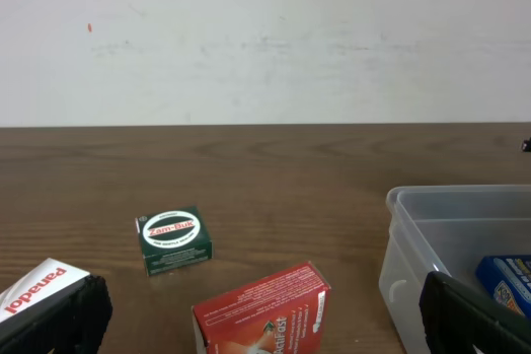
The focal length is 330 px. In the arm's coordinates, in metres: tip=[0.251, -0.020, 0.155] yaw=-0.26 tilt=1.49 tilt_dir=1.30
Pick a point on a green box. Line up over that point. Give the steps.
Green box: pixel (175, 240)
Going straight down, the gripper lands: below the image
Error right in the image ≈ -0.071 m
Error up in the image ≈ 0.171 m
Image right, in the arm's axes = (cos(yaw), sin(yaw)) = (cos(-0.26), sin(-0.26)) = (0.966, -0.257)
Image up, in the arm's axes = (-sin(yaw), cos(yaw)) = (0.257, 0.966)
Move = error right × image right + error up × image up = -0.071 × (0.966, -0.257) + 0.171 × (0.257, 0.966) = (-0.025, 0.183) m
Goal = tip + move = (0.251, -0.020) + (-0.025, 0.183) = (0.226, 0.163) m
Distance to move = √((-0.025)² + 0.183²) = 0.185 m
Lined up already (within 0.02 m)? 0.185 ≥ 0.02, so no
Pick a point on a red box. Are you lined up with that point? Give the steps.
Red box: pixel (260, 321)
Going straight down, the gripper lands: below the image
Error right in the image ≈ 0.007 m
Error up in the image ≈ 0.058 m
Image right, in the arm's axes = (cos(yaw), sin(yaw)) = (cos(-0.26), sin(-0.26)) = (0.966, -0.257)
Image up, in the arm's axes = (-sin(yaw), cos(yaw)) = (0.257, 0.966)
Move = error right × image right + error up × image up = 0.007 × (0.966, -0.257) + 0.058 × (0.257, 0.966) = (0.022, 0.054) m
Goal = tip + move = (0.251, -0.020) + (0.022, 0.054) = (0.273, 0.034) m
Distance to move = √(0.022² + 0.054²) = 0.058 m
Lined up (within 0.02 m)? 0.058 ≥ 0.02, so no
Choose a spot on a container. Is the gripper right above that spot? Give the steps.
Container: pixel (459, 223)
Going straight down, the gripper lands: below the image
Error right in the image ≈ 0.185 m
Error up in the image ≈ 0.162 m
Image right, in the arm's axes = (cos(yaw), sin(yaw)) = (cos(-0.26), sin(-0.26)) = (0.966, -0.257)
Image up, in the arm's axes = (-sin(yaw), cos(yaw)) = (0.257, 0.966)
Move = error right × image right + error up × image up = 0.185 × (0.966, -0.257) + 0.162 × (0.257, 0.966) = (0.220, 0.109) m
Goal = tip + move = (0.251, -0.020) + (0.220, 0.109) = (0.471, 0.089) m
Distance to move = √(0.220² + 0.109²) = 0.246 m
Lined up (within 0.02 m)? 0.246 ≥ 0.02, so no
